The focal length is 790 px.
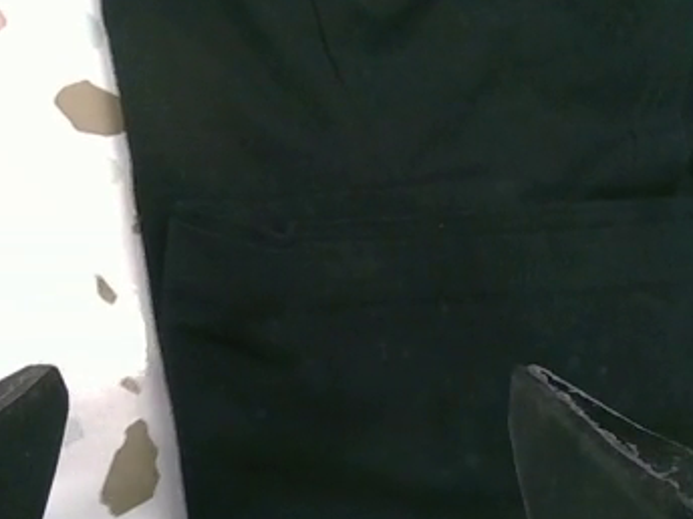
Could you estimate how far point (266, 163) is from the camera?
23.3cm

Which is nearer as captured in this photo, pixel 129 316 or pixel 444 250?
pixel 129 316

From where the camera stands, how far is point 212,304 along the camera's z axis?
21.9 cm

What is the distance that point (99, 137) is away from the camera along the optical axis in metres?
0.222

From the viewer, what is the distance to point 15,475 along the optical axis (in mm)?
121

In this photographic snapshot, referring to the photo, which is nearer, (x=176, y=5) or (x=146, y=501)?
(x=146, y=501)

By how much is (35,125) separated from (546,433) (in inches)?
6.40

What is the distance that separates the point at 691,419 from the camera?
0.268m

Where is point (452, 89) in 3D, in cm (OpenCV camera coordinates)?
(3.5, -5.6, 26.0)

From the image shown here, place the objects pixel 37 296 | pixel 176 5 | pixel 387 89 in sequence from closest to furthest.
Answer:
pixel 37 296
pixel 176 5
pixel 387 89

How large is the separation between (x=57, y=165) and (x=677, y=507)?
0.604 feet

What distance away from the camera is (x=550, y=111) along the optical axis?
0.272 m

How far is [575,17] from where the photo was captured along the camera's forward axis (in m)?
0.280

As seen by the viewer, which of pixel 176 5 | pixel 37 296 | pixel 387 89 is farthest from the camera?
pixel 387 89

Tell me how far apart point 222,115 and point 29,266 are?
0.069 m

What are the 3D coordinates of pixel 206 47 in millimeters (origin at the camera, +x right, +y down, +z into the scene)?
(-42, -63, 232)

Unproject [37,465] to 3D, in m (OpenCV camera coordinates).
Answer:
(-0.052, 0.035, 0.131)

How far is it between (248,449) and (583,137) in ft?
0.513

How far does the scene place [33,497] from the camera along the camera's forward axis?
129mm

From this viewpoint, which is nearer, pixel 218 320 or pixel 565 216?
pixel 218 320

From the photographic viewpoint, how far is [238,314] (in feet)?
0.728

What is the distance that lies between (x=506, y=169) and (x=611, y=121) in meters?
0.049

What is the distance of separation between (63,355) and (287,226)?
0.237 ft
